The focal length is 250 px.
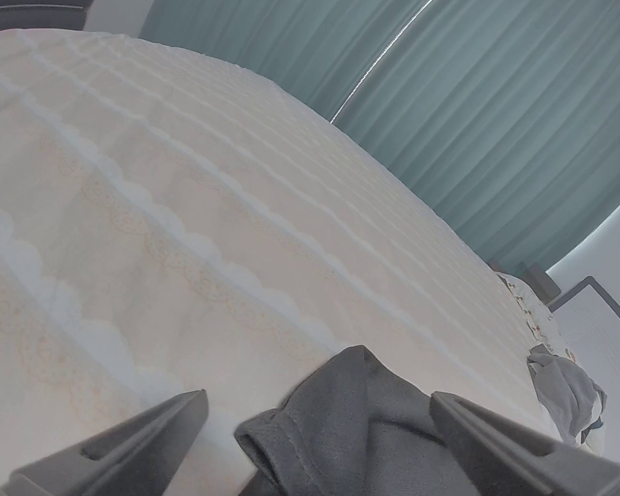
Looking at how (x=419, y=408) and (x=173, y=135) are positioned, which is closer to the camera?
(x=419, y=408)

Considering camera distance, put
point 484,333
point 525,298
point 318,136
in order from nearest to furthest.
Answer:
point 484,333 < point 318,136 < point 525,298

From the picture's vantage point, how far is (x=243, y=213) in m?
0.18

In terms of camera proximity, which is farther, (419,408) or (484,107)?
(484,107)

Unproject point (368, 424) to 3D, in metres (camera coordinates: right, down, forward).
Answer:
(0.031, 0.091, 0.107)

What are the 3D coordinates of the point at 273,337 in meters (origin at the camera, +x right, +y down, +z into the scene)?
(-0.020, 0.046, 0.124)

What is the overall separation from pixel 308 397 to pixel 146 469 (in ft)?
0.23

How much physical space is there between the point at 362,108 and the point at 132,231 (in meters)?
1.45

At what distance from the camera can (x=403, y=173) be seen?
53.91 inches

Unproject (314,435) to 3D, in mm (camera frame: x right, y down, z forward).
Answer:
(1, 76, 84)

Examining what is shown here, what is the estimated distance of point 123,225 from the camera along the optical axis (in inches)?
4.53

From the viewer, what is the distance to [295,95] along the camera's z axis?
4.406ft

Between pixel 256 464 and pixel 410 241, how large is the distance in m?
0.41

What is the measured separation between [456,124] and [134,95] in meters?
1.45

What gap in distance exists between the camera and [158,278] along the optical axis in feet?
0.36

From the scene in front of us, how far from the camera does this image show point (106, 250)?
0.328ft

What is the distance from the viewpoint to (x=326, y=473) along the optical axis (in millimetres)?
74

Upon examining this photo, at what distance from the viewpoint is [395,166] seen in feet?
4.48

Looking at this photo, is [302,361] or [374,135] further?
[374,135]

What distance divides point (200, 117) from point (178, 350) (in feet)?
0.92

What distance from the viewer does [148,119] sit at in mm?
203

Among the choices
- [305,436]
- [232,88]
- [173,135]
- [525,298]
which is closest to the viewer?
[305,436]

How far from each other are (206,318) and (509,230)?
70.22 inches
